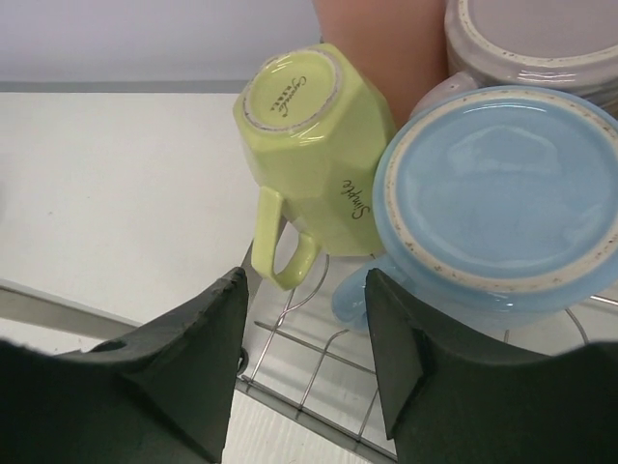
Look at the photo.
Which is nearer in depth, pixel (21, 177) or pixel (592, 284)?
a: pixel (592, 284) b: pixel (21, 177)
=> a
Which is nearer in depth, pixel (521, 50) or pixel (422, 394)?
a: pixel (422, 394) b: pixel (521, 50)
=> a
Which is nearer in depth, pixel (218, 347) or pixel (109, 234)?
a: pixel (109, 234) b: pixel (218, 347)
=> b
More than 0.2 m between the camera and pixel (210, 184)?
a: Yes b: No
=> a
